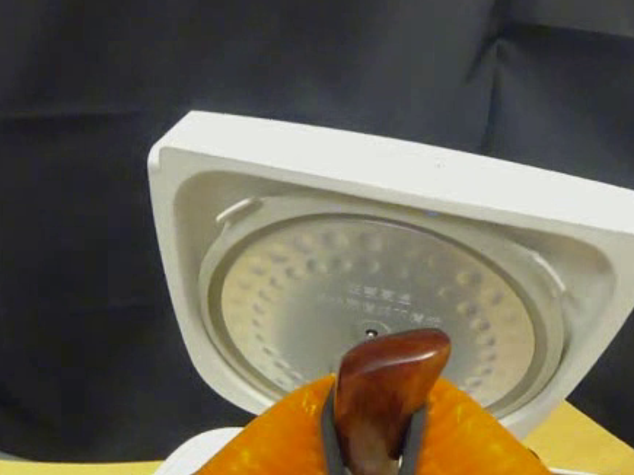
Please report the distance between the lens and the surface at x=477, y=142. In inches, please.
Around 27.6 in.
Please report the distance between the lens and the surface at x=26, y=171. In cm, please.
Around 70.5 cm.
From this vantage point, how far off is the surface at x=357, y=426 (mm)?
Around 115 mm.
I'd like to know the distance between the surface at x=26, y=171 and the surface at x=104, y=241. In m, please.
Around 0.209 m.
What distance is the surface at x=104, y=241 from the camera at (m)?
Around 0.827 m.
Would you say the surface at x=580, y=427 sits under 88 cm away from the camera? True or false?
True.
